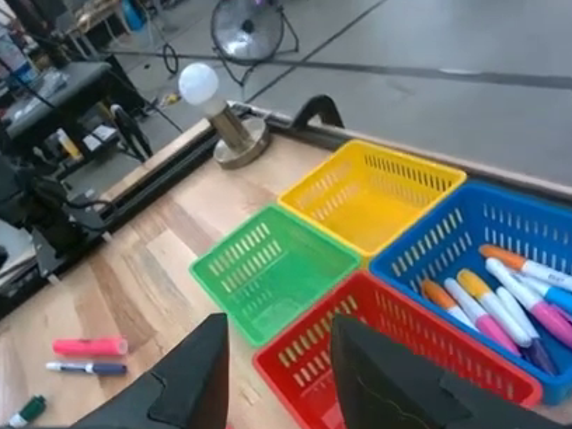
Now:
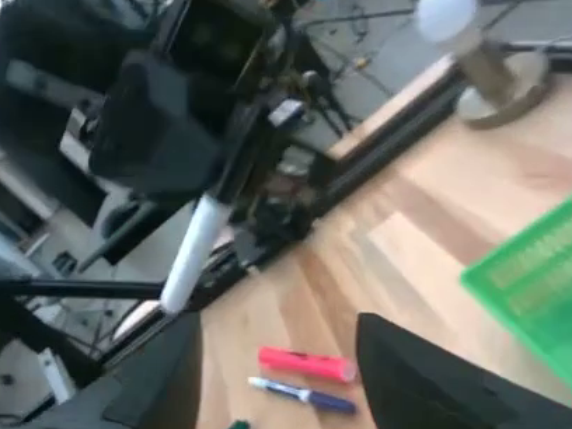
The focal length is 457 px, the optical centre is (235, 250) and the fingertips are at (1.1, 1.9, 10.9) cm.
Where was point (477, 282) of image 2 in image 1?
[200, 271]
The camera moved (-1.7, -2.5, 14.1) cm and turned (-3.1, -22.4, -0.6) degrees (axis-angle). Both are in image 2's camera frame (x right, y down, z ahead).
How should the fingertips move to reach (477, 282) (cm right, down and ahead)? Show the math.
Match in image 1: (200, 271)
Lens distortion: small
Corrected for the turn = (200, 271) rotated by (3.1, 22.4, 0.6) degrees = (384, 247)
Shift in x = 384 − 477 = -93 px
Pixels from centre = 384 − 235 = 149 px
Depth = (focal length × move right − pixels from centre × move ahead) / shift = (457 × (-1.7) − 149 × 14.1) / (-93) = (-776.9 − 2100.9) / (-93) = -2877.8 / (-93) = 30.9 cm
Right of the camera = (x − centre x) × depth / focal length = (477 − 235) × 30.9 / 457 = 16.4 cm
Down from the camera = (y − centre y) × depth / focal length = (282 − 250) × 30.9 / 457 = 2.2 cm
Offset = (right, down, depth) − fingertips = (16.4, 2.2, 30.9) − (1.1, 1.9, 10.9) = (15.3, 0.3, 20.0) cm
Between the fingers? no
